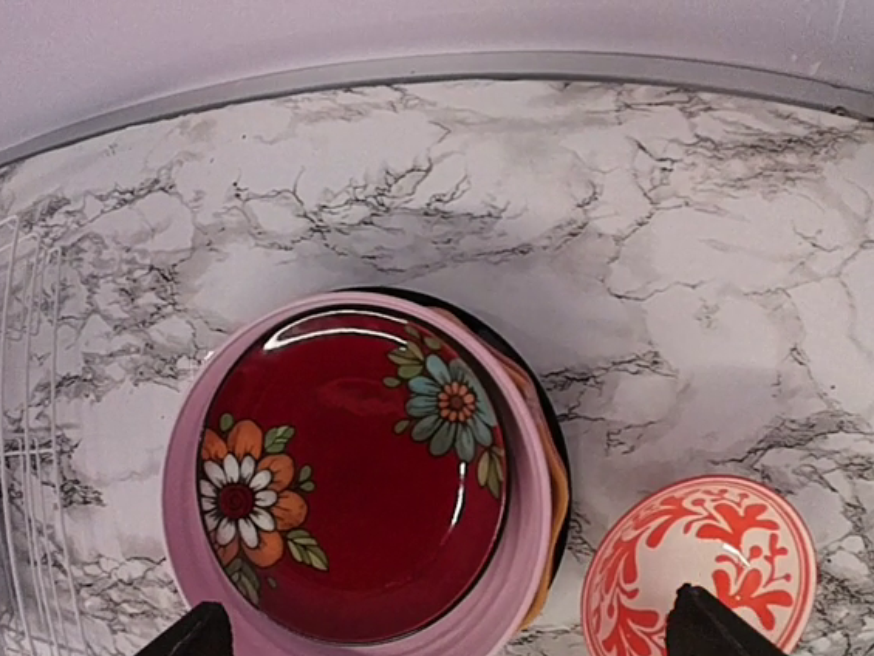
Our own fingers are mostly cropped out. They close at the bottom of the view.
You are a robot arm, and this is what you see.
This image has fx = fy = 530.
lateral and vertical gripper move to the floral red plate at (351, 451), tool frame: Left 0.04 m, down 0.06 m
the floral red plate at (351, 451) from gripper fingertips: 0.16 m
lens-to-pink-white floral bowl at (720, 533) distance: 0.24 m
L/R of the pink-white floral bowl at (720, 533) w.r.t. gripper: Right
